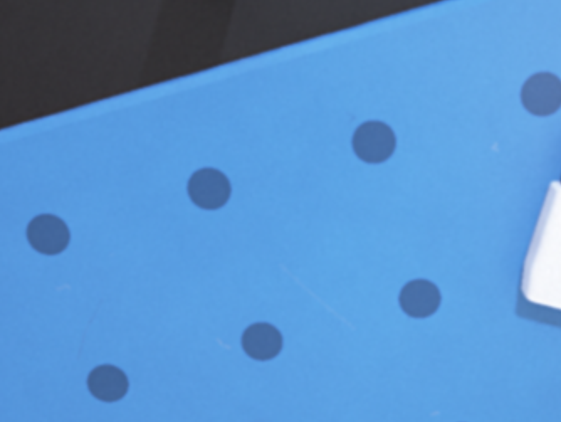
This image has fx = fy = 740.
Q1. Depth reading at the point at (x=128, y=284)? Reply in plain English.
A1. Depth: 170mm.

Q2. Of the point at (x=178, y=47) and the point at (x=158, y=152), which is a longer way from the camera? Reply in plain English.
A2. The point at (x=178, y=47) is the farther one.

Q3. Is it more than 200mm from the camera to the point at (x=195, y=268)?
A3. No

